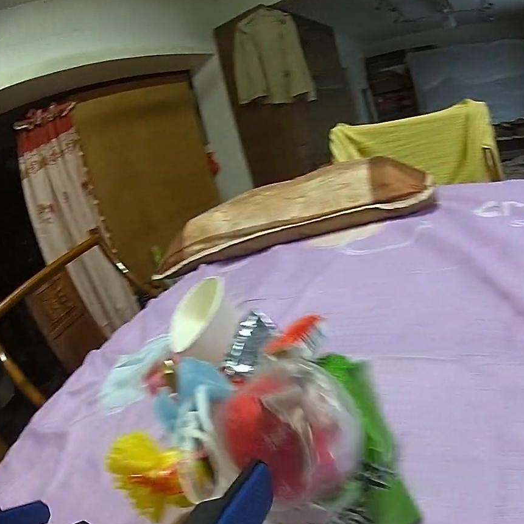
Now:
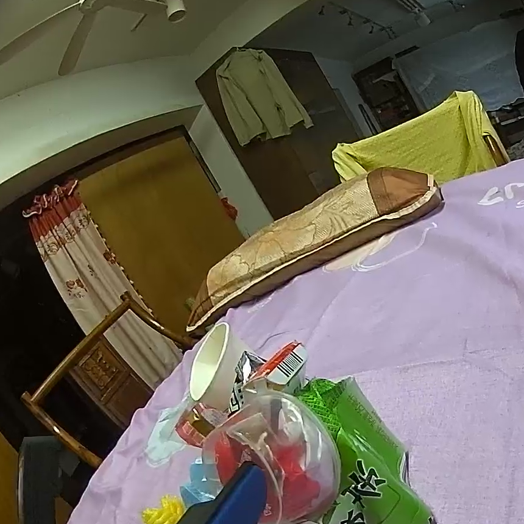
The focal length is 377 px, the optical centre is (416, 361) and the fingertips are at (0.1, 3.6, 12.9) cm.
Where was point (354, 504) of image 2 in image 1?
[361, 493]
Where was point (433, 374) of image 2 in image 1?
[425, 369]
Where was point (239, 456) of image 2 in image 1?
[269, 431]
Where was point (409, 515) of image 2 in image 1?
[401, 505]
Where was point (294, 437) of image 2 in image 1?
[329, 416]
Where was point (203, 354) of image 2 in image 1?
[188, 307]
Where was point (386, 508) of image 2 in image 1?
[386, 498]
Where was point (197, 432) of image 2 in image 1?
[166, 385]
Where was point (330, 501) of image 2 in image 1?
[339, 486]
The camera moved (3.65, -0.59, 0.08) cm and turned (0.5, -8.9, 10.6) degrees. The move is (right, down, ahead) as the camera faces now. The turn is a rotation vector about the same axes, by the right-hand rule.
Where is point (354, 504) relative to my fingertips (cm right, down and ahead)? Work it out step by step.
Match in image 1: (361, 493)
Lens distortion: small
With the camera's turn undone = (361, 493) rotated by (-0.5, 8.9, -10.6) degrees = (445, 498)
Disparity in x = 445 − 354 = 91 px
Pixels from centre = 445 − 416 = 29 px
Depth = (focal length × move right − pixels from centre × move ahead) ÷ disparity = (377 × 3.65 − 29 × 0.08) ÷ 91 = (1376.05 − 2.32) ÷ 91 = 1373.73 ÷ 91 = 15.1 cm
Right of the camera ≈ -2.6 cm
Down from the camera ≈ 6.2 cm
From the fingertips = (right, down, depth) − fingertips = (-2.6, 6.2, 15.1) − (0.1, 3.6, 12.9) = (-2.7, 2.6, 2.2) cm
Between the fingers? no
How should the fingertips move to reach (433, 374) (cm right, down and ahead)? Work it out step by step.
Match in image 1: (425, 369)
Lens distortion: small
With the camera's turn undone = (425, 369) rotated by (-0.5, 8.9, -10.6) degrees = (486, 365)
Disparity in x = 486 − 433 = 53 px
Pixels from centre = 486 − 416 = 70 px
Depth = (focal length × move right − pixels from centre × move ahead) ÷ disparity = (377 × 3.65 − 70 × 0.08) ÷ 53 = (1376.05 − 5.6) ÷ 53 = 1370.45 ÷ 53 = 25.9 cm
Right of the camera = (x − centre x) × depth ÷ focal length = (433 − 416) × 25.9 ÷ 377 = 1.2 cm
Down from the camera = (y − centre y) × depth ÷ focal length = (374 − 361) × 25.9 ÷ 377 = 0.9 cm
From the fingertips = (right, down, depth) − fingertips = (1.2, 0.9, 25.9) − (0.1, 3.6, 12.9) = (1.1, -2.7, 13.0) cm
Between the fingers? no
